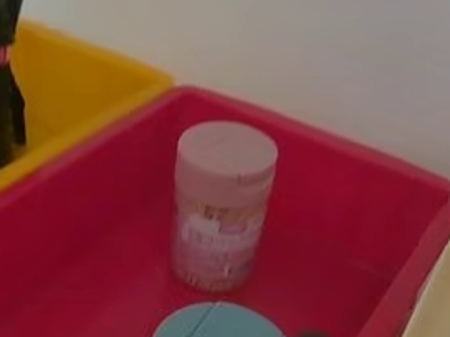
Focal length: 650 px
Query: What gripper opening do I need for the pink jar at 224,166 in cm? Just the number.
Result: 4.5
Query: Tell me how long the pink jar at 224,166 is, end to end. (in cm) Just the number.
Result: 8.9
